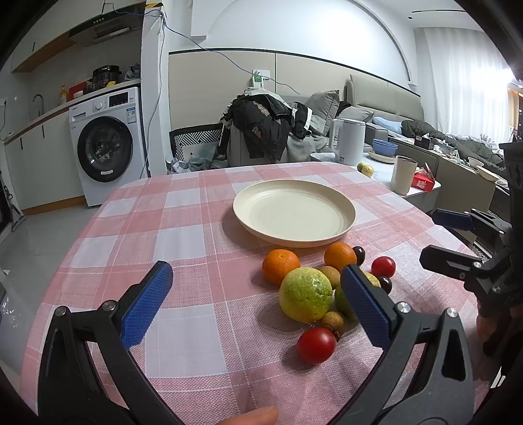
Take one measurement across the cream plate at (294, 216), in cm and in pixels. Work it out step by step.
True size ≈ 21.9 cm
Edge pixels: (234, 213), (356, 213)
Size in the image = 356 − 234 = 122 px
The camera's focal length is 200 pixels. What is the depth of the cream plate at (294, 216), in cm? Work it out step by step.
Depth = focal length × true size ÷ size in the image = 200 × 21.9 ÷ 122 = 35.9 cm
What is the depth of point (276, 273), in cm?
22.4
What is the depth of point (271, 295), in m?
0.223
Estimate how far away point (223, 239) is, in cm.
31.8
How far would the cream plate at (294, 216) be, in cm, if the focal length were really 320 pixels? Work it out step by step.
Depth = focal length × true size ÷ size in the image = 320 × 21.9 ÷ 122 = 57.4 cm
